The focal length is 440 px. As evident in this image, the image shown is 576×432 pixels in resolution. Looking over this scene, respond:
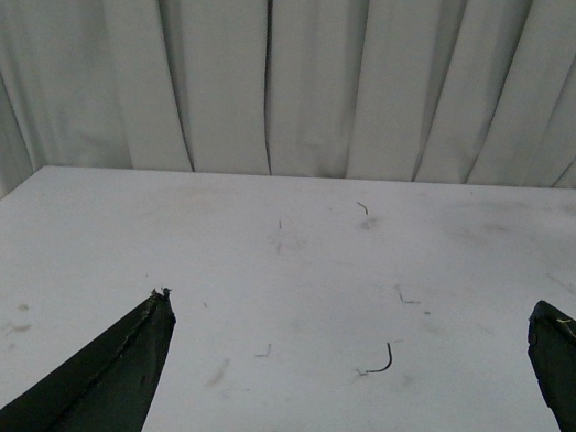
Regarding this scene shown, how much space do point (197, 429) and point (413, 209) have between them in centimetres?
41.6

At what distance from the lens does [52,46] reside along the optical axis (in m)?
0.592

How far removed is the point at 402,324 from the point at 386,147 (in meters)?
0.300

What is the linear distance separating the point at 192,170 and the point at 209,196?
0.081m

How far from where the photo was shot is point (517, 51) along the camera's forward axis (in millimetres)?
548

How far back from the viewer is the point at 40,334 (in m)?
0.430

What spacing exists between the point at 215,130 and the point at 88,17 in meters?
0.217

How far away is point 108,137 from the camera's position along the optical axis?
687mm

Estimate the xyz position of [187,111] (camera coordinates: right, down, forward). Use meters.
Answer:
(-0.146, -0.152, 0.641)

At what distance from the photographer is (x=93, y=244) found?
554mm

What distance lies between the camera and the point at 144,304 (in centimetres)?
9.3

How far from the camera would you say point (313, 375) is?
0.392m

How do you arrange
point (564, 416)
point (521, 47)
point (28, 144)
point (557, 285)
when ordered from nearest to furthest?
point (564, 416)
point (557, 285)
point (521, 47)
point (28, 144)

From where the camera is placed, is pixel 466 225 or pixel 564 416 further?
pixel 466 225

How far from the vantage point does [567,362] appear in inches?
3.32

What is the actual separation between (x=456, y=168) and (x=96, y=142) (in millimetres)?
567

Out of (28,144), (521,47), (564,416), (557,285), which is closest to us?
(564,416)

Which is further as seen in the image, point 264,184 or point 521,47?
point 264,184

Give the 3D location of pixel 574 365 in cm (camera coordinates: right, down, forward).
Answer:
(5.5, 2.9, 8.3)

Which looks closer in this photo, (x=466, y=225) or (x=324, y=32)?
(x=324, y=32)

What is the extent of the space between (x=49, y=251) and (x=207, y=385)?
29.0cm

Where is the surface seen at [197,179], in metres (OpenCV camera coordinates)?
(-0.141, -0.058, 0.696)

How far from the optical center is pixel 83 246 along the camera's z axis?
55.0 cm
